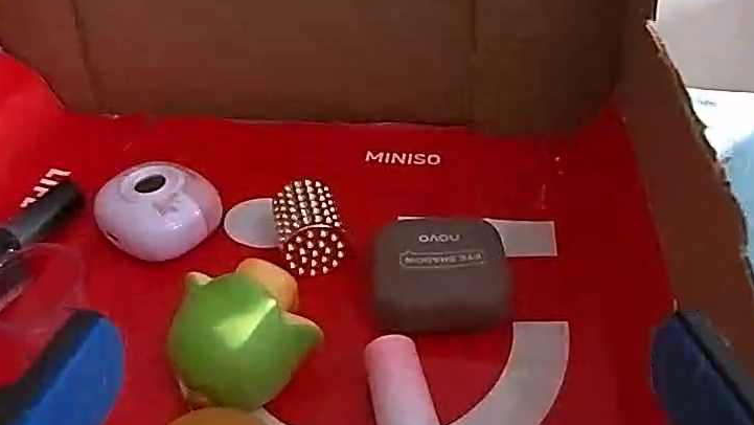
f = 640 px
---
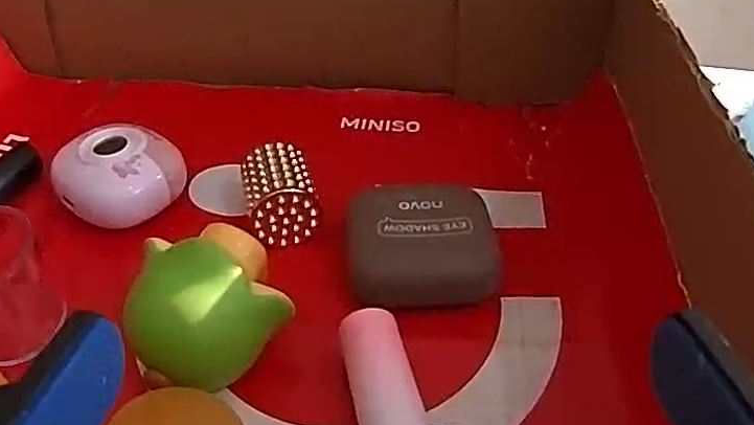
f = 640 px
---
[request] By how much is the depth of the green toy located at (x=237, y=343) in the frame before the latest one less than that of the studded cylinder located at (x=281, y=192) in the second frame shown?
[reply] 4.3 cm.
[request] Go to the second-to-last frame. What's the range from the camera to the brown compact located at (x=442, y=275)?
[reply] Approximately 21.1 cm.
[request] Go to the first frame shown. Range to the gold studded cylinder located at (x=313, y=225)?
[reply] Approximately 23.3 cm.
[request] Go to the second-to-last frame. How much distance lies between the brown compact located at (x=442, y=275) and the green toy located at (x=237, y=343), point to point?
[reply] Approximately 7.3 cm.
